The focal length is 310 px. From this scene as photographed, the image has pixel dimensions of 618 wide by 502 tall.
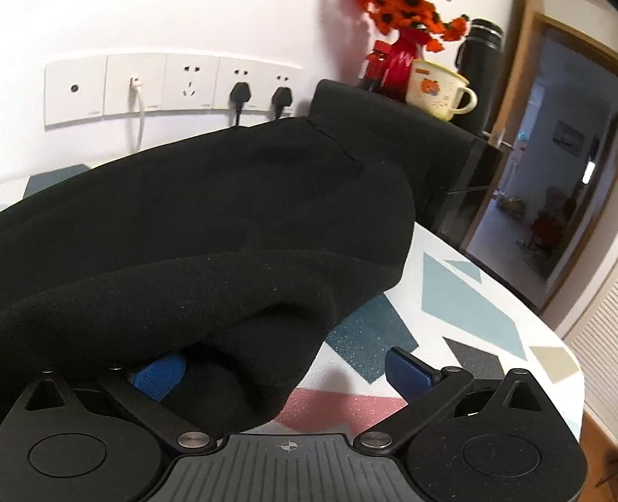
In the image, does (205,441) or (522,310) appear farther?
(522,310)

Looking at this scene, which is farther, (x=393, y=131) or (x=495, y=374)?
(x=393, y=131)

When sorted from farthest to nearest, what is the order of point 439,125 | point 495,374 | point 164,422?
point 439,125
point 495,374
point 164,422

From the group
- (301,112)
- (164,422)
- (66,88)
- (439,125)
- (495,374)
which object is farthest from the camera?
(301,112)

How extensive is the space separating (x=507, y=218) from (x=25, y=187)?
402.7 centimetres

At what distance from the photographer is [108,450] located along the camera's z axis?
4.2cm

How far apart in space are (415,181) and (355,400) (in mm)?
362

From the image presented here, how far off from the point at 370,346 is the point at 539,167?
3822 millimetres

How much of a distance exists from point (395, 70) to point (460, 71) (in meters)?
0.163

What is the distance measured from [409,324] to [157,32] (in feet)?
1.467

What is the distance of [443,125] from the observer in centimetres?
38.2

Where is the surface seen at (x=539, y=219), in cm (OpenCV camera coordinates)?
(269.6, -41.6, 286.8)

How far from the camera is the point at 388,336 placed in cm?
21.3

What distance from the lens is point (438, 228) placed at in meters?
0.446

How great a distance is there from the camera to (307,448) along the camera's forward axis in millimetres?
52

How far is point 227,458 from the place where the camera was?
0.047 metres

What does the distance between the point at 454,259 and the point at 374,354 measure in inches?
8.67

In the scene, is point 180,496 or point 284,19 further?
point 284,19

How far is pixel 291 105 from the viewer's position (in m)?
0.527

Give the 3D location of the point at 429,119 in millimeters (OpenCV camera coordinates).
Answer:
(173, -188, 392)

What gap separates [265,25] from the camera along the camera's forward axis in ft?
1.305

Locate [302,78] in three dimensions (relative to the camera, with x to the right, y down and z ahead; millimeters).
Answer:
(-6, -316, 508)

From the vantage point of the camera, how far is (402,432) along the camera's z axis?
0.189ft
